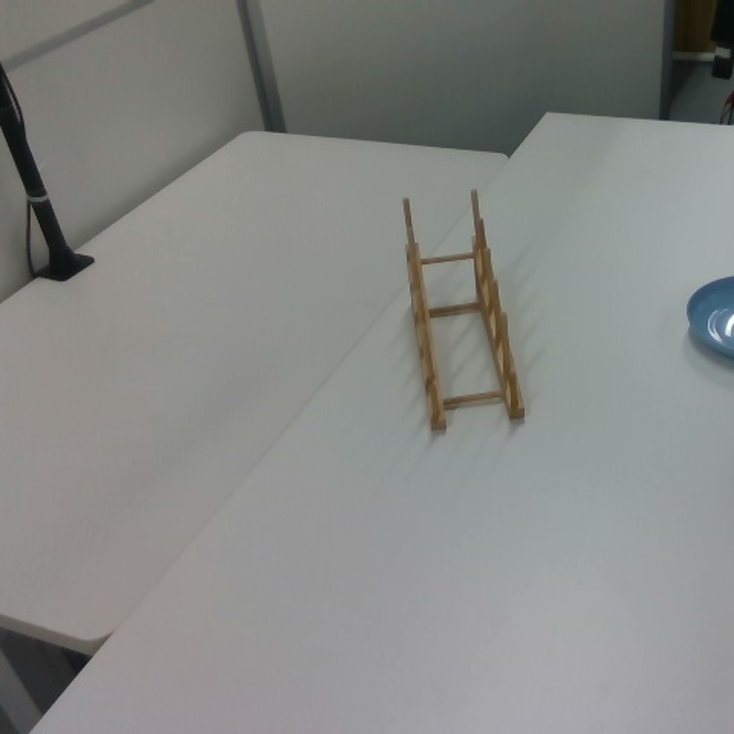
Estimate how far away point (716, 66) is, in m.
1.031
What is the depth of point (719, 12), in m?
0.984
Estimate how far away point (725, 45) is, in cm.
99.8
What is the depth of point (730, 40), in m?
0.990
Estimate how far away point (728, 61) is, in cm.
102.5
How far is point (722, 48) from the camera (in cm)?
101.6
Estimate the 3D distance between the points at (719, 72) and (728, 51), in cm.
2.6
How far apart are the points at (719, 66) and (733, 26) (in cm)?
5.5
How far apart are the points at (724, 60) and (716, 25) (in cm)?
4.5
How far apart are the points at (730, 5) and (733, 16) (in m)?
0.011
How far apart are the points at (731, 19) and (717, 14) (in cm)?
1.6
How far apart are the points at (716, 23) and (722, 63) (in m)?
0.050
